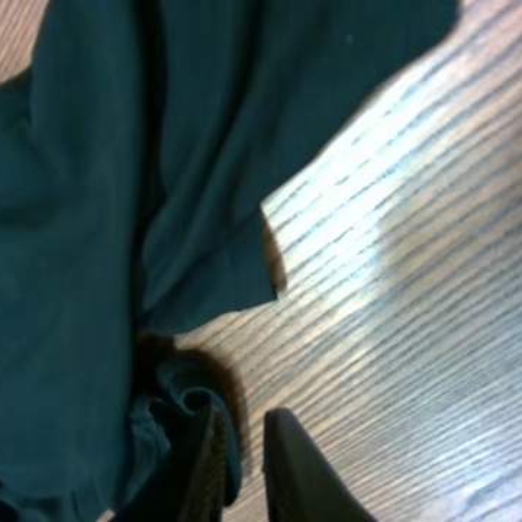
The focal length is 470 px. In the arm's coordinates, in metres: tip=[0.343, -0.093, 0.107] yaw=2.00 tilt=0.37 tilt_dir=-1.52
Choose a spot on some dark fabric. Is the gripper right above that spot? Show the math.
Dark fabric: at (67, 238)
Where the gripper would land: (337, 268)
Error right in the picture ≈ -0.130 m
Error up in the picture ≈ 0.004 m
Picture right, in the arm's axes = (cos(yaw), sin(yaw)) = (cos(2.00), sin(2.00)) = (-0.416, 0.909)
Picture up, in the arm's axes = (-sin(yaw), cos(yaw)) = (-0.909, -0.416)
Move = error right * picture right + error up * picture up = -0.130 * (-0.416, 0.909) + 0.004 * (-0.909, -0.416) = (0.050, -0.120) m
Goal = tip + move = (0.343, -0.093) + (0.050, -0.120) = (0.393, -0.213) m
Length of the move = sqrt(0.050^2 + (-0.120)^2) = 0.130 m
Lined up (within 0.02 m)? 0.130 >= 0.02, so no
